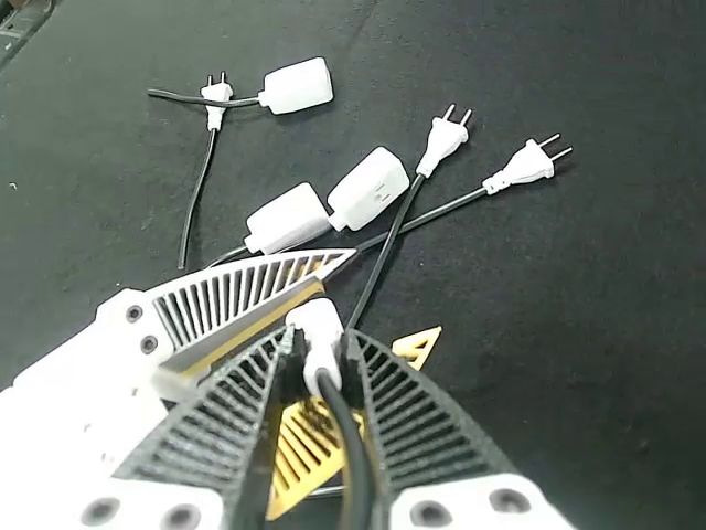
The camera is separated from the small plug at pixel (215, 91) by 38.3 cm.
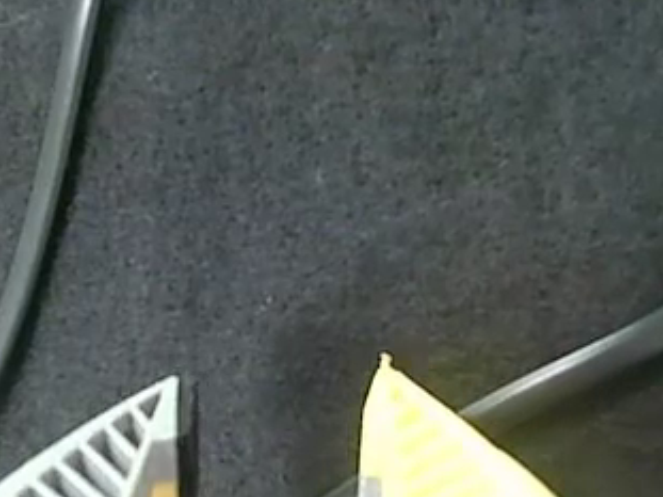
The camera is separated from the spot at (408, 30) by 13.3 cm.
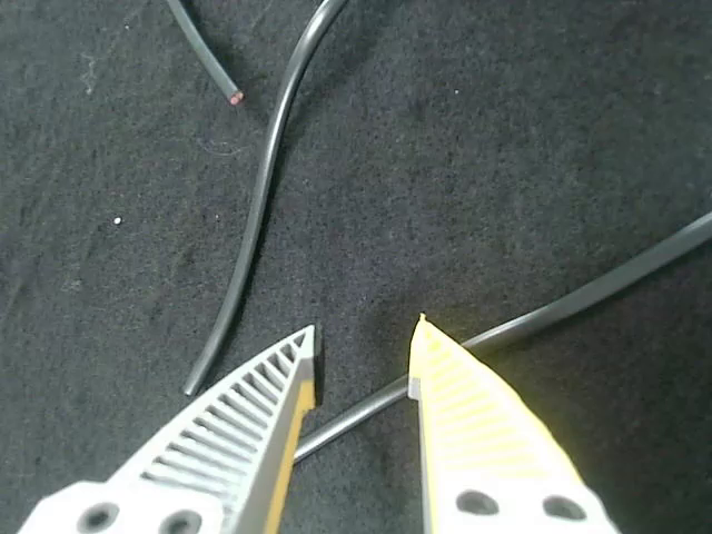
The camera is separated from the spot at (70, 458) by 16.7 cm.
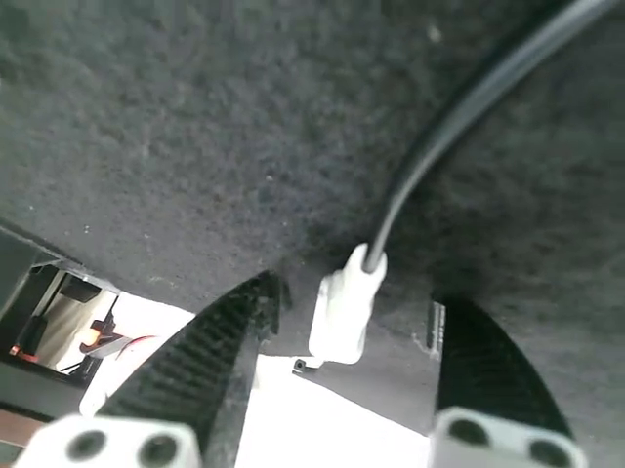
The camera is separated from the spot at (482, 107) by 5.8 cm.
